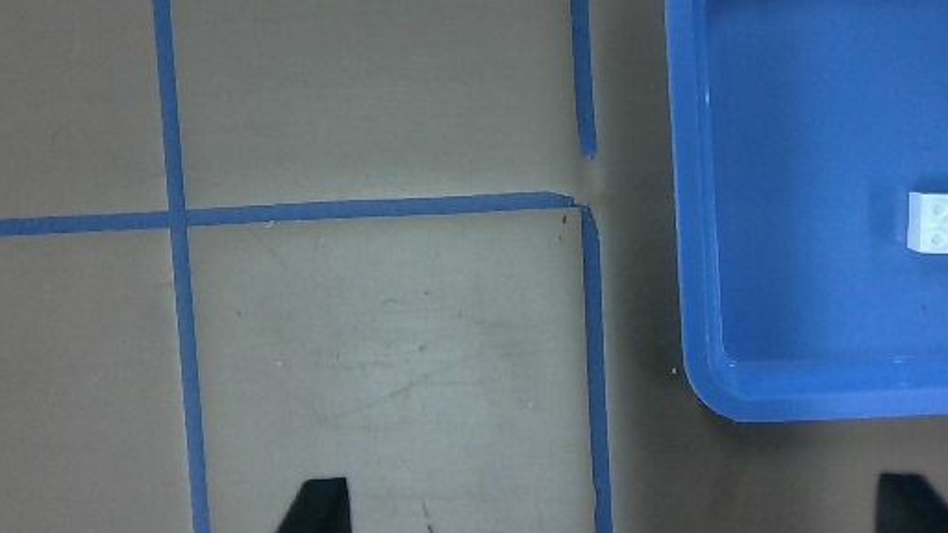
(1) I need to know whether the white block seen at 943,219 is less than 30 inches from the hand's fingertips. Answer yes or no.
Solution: yes
